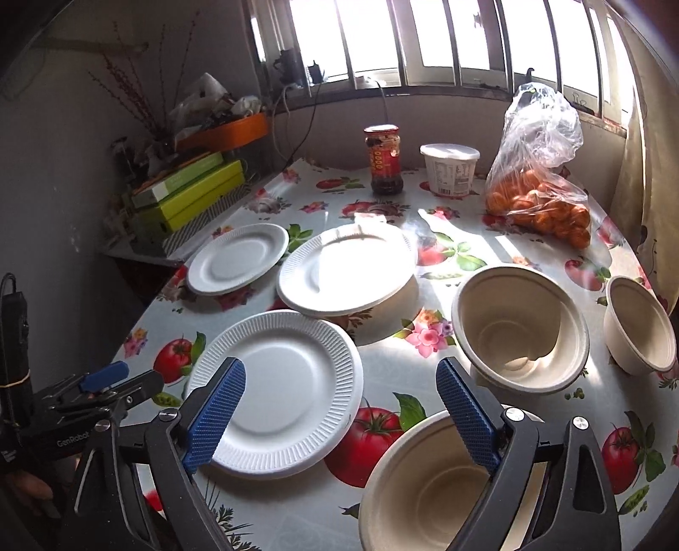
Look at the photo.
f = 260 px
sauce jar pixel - <384, 158>
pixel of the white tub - <450, 169>
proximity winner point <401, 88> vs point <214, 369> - Point <214, 369>
